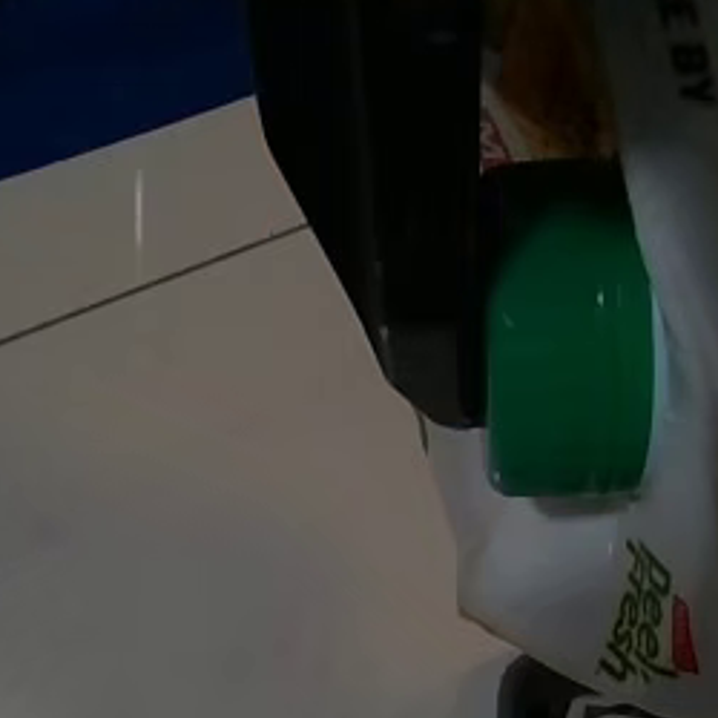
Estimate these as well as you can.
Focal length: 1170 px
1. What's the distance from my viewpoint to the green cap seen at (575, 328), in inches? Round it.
3 in or so.
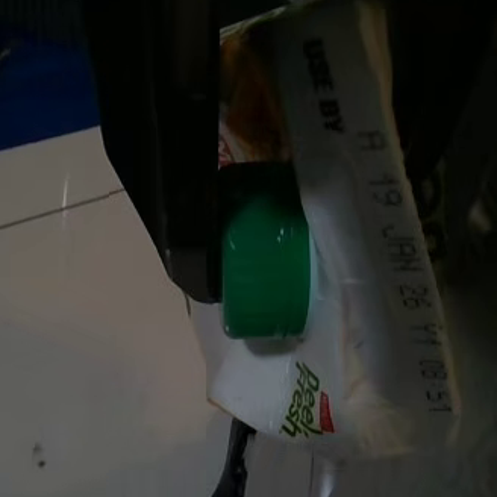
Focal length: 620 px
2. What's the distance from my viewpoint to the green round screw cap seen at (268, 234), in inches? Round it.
3 in or so.
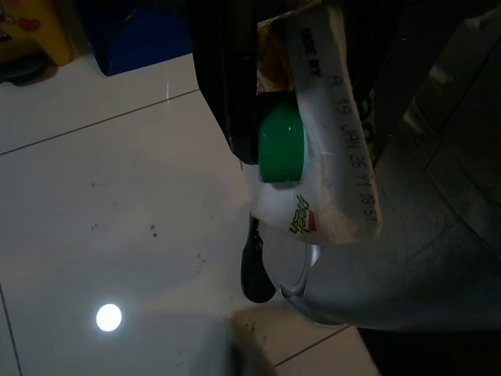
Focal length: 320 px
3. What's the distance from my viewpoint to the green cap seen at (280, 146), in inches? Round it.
3 in or so.
